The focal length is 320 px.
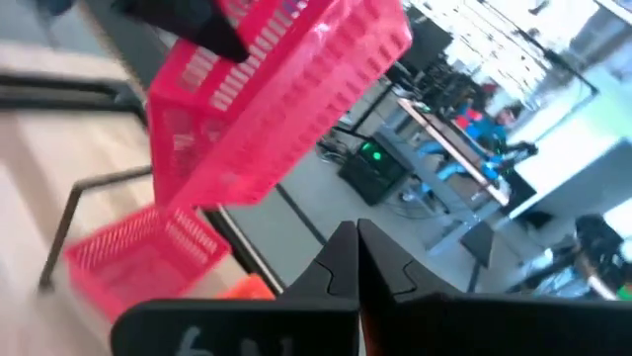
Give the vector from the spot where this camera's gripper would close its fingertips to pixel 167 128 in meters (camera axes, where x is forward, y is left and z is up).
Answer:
(0.105, 0.113, 0.054)

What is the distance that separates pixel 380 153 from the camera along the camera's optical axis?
9.478 feet

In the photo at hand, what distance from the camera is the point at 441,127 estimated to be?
298.3cm

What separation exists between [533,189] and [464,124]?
1539mm

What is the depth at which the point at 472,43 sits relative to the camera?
3.59 m

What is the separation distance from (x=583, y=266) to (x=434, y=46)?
2.31 meters

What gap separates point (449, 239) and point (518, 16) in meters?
2.53

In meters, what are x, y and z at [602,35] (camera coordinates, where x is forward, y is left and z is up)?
(3.190, -2.836, 1.460)

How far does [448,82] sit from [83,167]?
3.49 m

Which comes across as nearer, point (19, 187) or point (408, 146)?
point (19, 187)

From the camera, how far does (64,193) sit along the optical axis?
0.45 m

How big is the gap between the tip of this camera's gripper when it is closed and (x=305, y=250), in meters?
1.96

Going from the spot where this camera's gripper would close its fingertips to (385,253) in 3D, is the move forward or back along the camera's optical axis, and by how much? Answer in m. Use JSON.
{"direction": "back", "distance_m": 0.030}

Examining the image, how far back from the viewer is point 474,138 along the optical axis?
292.0 centimetres

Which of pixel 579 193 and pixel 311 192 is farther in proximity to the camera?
pixel 579 193

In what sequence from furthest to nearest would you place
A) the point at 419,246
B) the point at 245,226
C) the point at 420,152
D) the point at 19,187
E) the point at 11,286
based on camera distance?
1. the point at 420,152
2. the point at 419,246
3. the point at 245,226
4. the point at 19,187
5. the point at 11,286

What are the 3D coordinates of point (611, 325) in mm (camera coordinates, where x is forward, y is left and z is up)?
(36, -33, -16)

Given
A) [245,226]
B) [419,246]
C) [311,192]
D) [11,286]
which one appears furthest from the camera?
[419,246]

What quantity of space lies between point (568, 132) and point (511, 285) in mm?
1789

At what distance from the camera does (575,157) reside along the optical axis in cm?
349.3

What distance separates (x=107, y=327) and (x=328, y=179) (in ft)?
8.18

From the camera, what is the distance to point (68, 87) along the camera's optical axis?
1.901 feet

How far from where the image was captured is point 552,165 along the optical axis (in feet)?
11.79

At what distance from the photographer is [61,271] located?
386 millimetres

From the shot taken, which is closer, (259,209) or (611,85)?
(259,209)

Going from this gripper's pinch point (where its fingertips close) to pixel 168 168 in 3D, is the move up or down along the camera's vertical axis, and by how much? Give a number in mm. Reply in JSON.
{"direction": "up", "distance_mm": 26}

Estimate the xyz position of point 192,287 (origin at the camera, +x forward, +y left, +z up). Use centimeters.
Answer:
(45.4, 18.3, -15.2)
